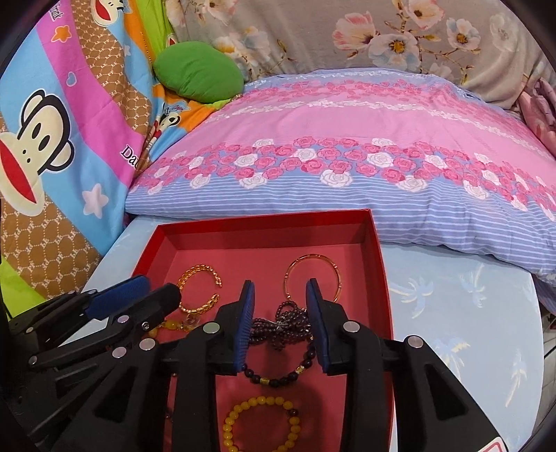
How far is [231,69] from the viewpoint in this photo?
61.2 cm

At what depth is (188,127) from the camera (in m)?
0.50

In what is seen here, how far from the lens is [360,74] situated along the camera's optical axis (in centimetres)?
60.7

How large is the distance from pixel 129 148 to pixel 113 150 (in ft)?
0.15

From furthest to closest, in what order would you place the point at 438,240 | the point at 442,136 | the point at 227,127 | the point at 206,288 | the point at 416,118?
the point at 227,127
the point at 416,118
the point at 442,136
the point at 206,288
the point at 438,240

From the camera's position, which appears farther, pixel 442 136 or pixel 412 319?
pixel 442 136

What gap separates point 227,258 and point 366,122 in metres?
0.34

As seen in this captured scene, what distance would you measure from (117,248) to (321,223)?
34.8 centimetres

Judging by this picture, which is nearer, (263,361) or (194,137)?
(263,361)

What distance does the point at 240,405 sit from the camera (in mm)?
129

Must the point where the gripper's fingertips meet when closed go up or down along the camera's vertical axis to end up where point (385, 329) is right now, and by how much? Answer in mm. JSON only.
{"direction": "down", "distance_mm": 27}

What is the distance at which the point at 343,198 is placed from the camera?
219mm

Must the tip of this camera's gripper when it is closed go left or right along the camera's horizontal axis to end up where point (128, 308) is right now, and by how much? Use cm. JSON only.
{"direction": "left", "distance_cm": 8.4}

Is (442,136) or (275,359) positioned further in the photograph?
(442,136)

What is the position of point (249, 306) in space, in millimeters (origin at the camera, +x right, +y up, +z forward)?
(-15, -36, 104)

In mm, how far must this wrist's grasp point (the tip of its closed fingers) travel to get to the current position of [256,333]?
62

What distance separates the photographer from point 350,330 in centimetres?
7.5

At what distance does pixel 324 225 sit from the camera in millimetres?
202

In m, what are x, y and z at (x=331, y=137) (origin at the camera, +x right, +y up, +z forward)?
(0.084, 0.154, 0.315)

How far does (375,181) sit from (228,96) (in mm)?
647

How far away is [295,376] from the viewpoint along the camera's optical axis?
141 mm

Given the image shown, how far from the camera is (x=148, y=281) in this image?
0.14 m

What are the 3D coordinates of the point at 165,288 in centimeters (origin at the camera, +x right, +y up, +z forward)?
(-7.0, -3.4, 11.7)

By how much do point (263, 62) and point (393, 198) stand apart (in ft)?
2.93

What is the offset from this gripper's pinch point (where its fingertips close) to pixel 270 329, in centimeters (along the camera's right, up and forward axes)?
(-0.8, -4.1, 3.3)

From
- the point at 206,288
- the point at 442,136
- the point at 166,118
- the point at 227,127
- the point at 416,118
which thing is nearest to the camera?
the point at 206,288

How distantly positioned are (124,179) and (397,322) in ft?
1.61
